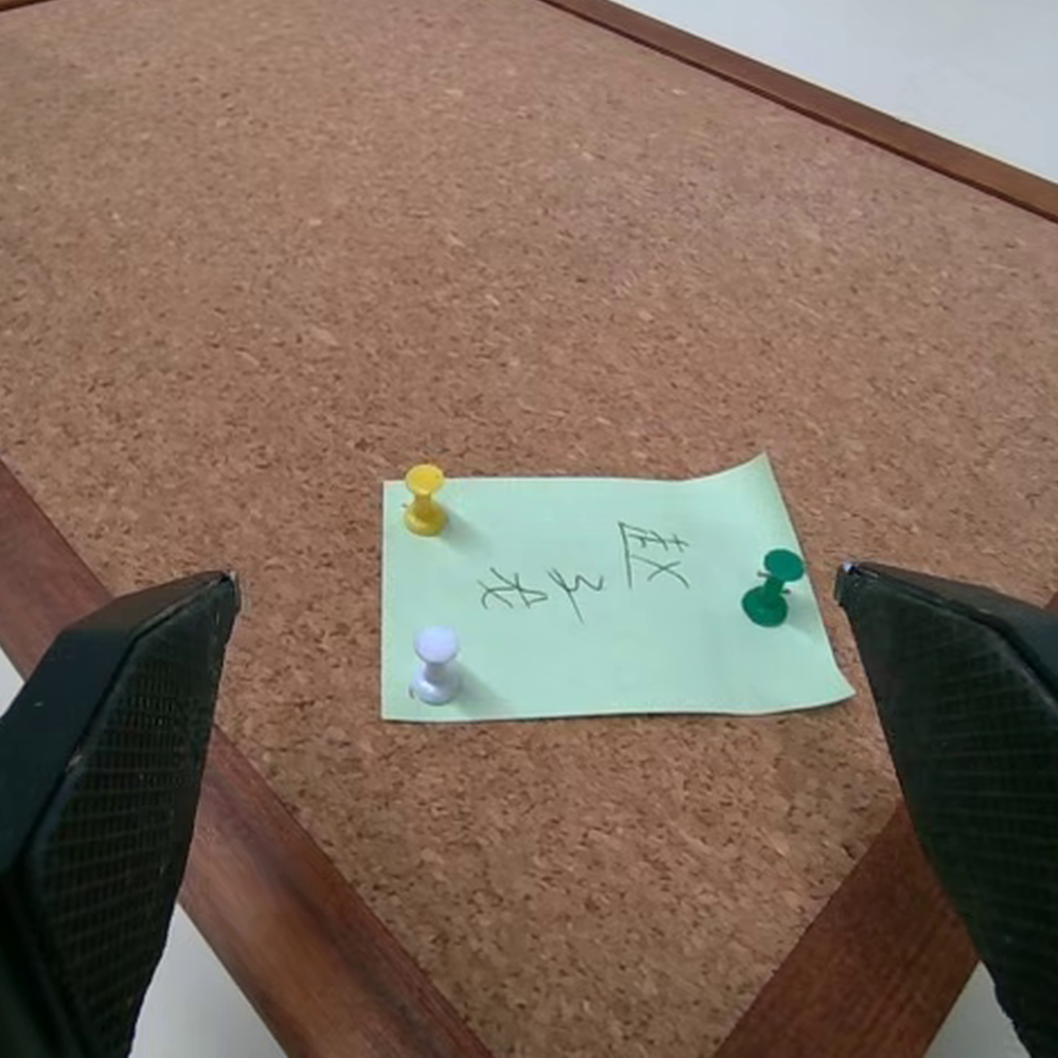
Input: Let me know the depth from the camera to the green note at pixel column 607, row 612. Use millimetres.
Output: about 152 mm
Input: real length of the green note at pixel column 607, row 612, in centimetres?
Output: about 8 cm
